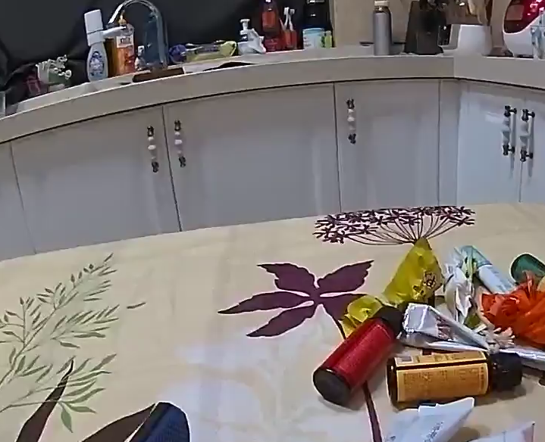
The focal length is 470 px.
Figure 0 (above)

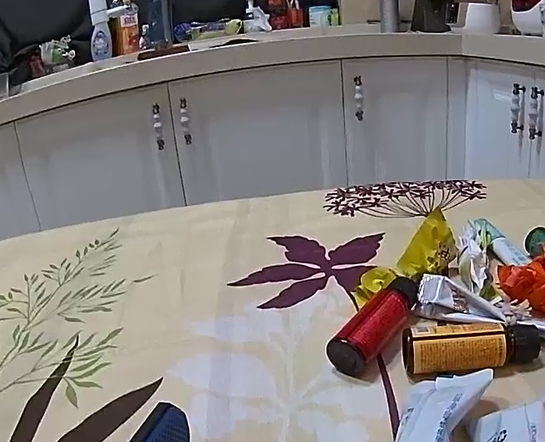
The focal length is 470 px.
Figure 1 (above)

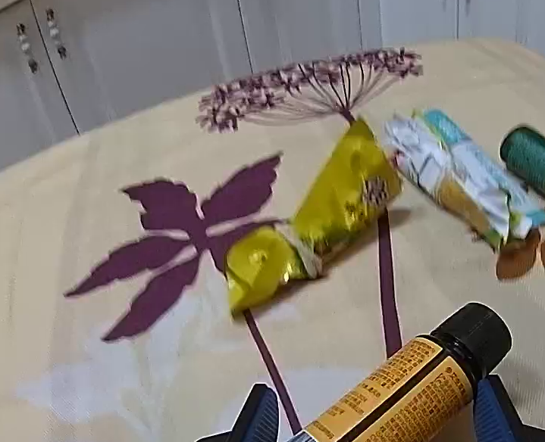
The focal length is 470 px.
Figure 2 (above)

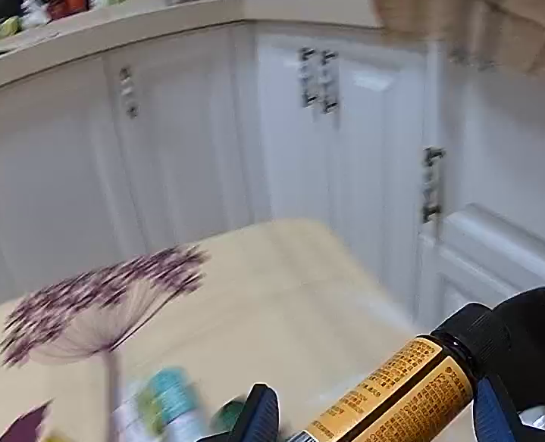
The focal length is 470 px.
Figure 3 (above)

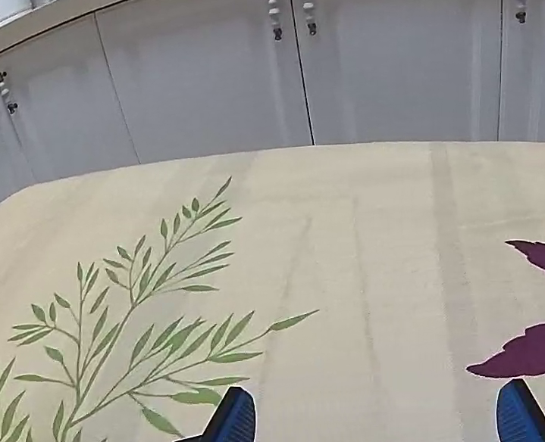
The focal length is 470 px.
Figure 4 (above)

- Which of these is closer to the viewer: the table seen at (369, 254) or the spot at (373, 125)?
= table seen at (369, 254)
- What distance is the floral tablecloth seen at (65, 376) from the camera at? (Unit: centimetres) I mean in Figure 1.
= 25.8
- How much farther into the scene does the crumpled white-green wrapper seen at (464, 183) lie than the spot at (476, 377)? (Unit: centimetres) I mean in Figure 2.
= 7.9
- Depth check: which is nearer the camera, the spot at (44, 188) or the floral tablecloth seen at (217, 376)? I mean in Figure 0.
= floral tablecloth seen at (217, 376)
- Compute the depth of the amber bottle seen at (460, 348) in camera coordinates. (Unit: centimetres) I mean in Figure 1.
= 20.5
